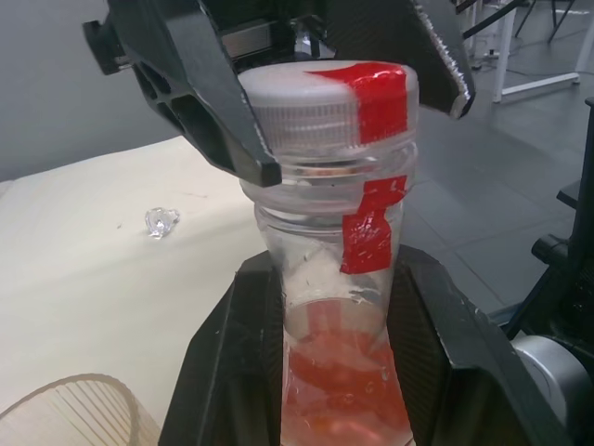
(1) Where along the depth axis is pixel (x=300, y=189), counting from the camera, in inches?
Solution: 2.6 inches
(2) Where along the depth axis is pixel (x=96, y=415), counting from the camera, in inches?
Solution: 6.5 inches
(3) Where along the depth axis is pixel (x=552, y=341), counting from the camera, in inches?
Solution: 13.7 inches
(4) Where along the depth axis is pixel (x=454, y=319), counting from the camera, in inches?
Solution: 2.5 inches
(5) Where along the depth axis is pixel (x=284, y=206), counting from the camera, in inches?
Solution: 2.8 inches
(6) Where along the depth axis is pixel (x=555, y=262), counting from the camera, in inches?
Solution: 21.4 inches
